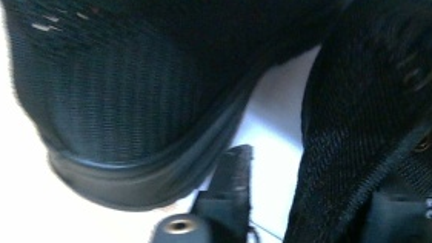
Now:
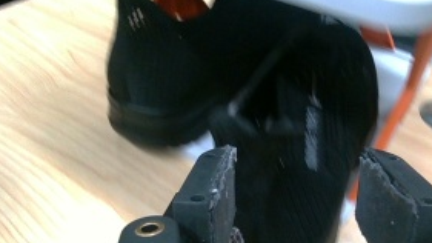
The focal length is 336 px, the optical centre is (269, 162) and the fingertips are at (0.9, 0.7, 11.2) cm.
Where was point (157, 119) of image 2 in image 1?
[128, 174]
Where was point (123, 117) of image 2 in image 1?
[68, 173]
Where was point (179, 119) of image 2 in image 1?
[168, 165]
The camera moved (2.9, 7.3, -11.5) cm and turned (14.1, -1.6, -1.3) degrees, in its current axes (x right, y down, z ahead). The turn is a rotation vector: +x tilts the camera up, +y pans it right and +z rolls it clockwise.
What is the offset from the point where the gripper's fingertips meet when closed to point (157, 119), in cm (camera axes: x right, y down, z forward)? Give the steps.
Same point in image 1: (128, 174)
Lens distortion: small
With the camera's turn undone = (128, 174) rotated by (-14.1, 1.6, 1.3) degrees = (133, 255)
Disparity in y = 255 - 119 = 136 px
Pixels from centre = 255 - 162 = 93 px
Depth = (focal length × move down - pixels from centre × move ahead) / disparity = (336 × 7.3 - 93 × (-11.5)) / 136 = (2452.8 - (-1069.5)) / 136 = 3522.3 / 136 = 25.9 cm
Right of the camera = (x - centre x) × depth / focal length = (157 - 269) × 25.9 / 336 = -8.6 cm
Down from the camera = (y - centre y) × depth / focal length = (119 - 162) × 25.9 / 336 = -3.3 cm
From the fingertips = (right, down, depth) - fingertips = (-8.6, -3.3, 25.9) - (0.9, 0.7, 11.2) = (-9.5, -4.0, 14.7) cm
Between the fingers? no
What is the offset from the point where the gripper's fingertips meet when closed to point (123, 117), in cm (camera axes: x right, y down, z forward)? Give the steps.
Same point in image 1: (68, 173)
Lens distortion: small
With the camera's turn undone = (68, 173) rotated by (-14.1, 1.6, 1.3) degrees = (72, 253)
Disparity in y = 253 - 117 = 136 px
Pixels from centre = 253 - 162 = 91 px
Depth = (focal length × move down - pixels from centre × move ahead) / disparity = (336 × 7.3 - 91 × (-11.5)) / 136 = (2452.8 - (-1046.5)) / 136 = 3499.3 / 136 = 25.7 cm
Right of the camera = (x - centre x) × depth / focal length = (123 - 269) × 25.7 / 336 = -11.2 cm
Down from the camera = (y - centre y) × depth / focal length = (117 - 162) × 25.7 / 336 = -3.4 cm
From the fingertips = (right, down, depth) - fingertips = (-11.2, -3.4, 25.7) - (0.9, 0.7, 11.2) = (-12.1, -4.1, 14.5) cm
Between the fingers? no
